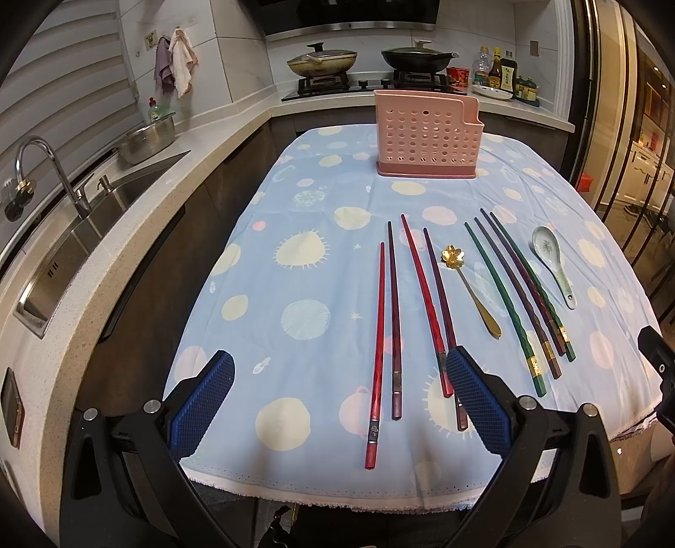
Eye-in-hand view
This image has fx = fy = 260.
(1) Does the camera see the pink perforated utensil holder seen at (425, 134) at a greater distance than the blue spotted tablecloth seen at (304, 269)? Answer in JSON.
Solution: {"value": true}
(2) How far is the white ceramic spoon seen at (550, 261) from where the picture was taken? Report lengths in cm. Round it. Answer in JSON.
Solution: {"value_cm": 26}
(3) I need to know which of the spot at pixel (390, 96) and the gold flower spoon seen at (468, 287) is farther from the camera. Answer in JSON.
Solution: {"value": "spot at pixel (390, 96)"}
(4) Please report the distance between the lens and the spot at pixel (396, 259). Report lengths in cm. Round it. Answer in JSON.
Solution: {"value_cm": 29}
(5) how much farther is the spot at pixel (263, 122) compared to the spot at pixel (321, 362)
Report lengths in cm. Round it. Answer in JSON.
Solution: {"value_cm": 55}
